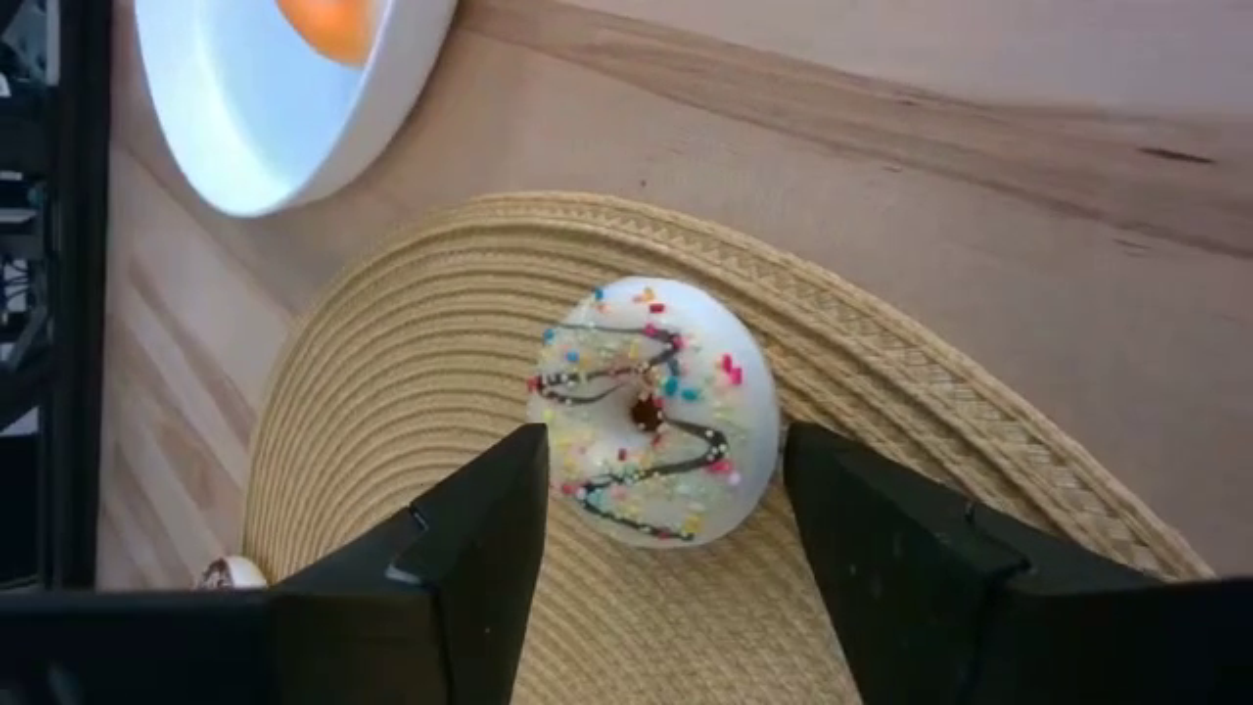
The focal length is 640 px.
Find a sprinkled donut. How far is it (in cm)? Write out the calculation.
Position in the image: (654, 404)
Edges: (610, 284), (701, 542)
Apparent span = sqrt((701 - 610)^2 + (542 - 284)^2) = 274 px
Physical span: about 4.6 cm
Depth = focal length * physical span / apparent span = 640 * 4.6 / 274 = 10.7 cm
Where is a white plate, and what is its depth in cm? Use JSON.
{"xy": [280, 118], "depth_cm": 22.0}
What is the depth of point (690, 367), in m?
0.099
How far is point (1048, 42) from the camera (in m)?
0.084
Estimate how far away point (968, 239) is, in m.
0.092
